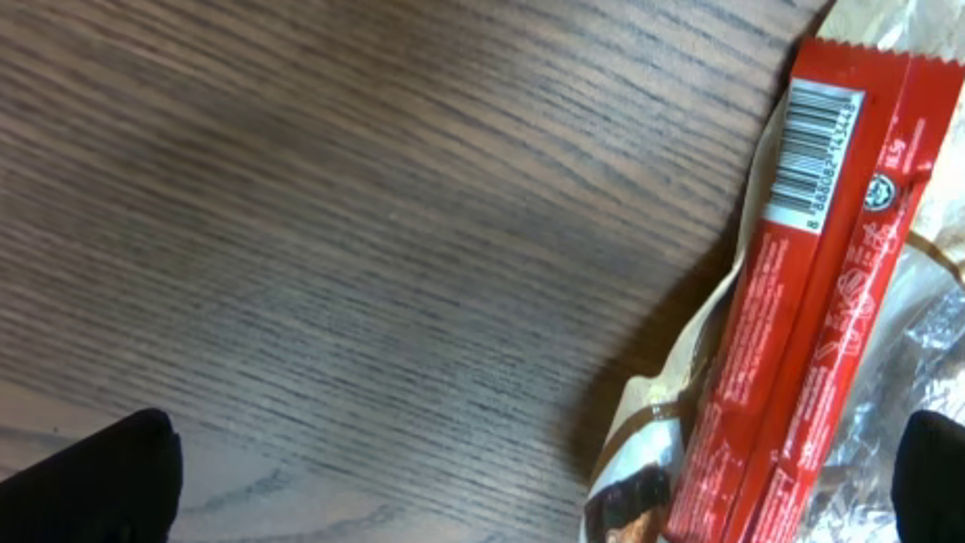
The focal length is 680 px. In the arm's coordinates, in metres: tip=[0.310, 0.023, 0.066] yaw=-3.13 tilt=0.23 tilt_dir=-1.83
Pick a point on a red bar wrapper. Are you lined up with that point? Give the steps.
Red bar wrapper: at (870, 102)
Where the gripper would land: (505, 274)
Offset right in the picture ≈ 0.078 m
Offset up in the picture ≈ 0.044 m
Picture right, in the arm's axes = (cos(yaw), sin(yaw)) = (cos(-3.13), sin(-3.13)) = (-1.000, -0.012)
Picture up, in the arm's axes = (-sin(yaw), cos(yaw)) = (0.012, -1.000)
Move = offset right × picture right + offset up × picture up = 0.078 × (-1.000, -0.012) + 0.044 × (0.012, -1.000) = (-0.077, -0.045) m
Target = tip + move = (0.310, 0.023) + (-0.077, -0.045) = (0.233, -0.022) m
Distance to move = √((-0.077)² + (-0.045)²) = 0.089 m
Lined up (within 0.02 m)? 0.089 ≥ 0.02, so no
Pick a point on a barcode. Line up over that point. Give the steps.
Barcode: at (824, 105)
Where the gripper would land: (505, 274)
Offset right in the picture ≈ 0.071 m
Offset up in the picture ≈ 0.043 m
Picture right, in the arm's axes = (cos(yaw), sin(yaw)) = (cos(-3.13), sin(-3.13)) = (-1.000, -0.012)
Picture up, in the arm's axes = (-sin(yaw), cos(yaw)) = (0.012, -1.000)
Move = offset right × picture right + offset up × picture up = 0.071 × (-1.000, -0.012) + 0.043 × (0.012, -1.000) = (-0.070, -0.044) m
Target = tip + move = (0.310, 0.023) + (-0.070, -0.044) = (0.240, -0.021) m
Distance to move = √((-0.070)² + (-0.044)²) = 0.083 m
Lined up before moving (within 0.02 m)? 0.083 ≥ 0.02, so no
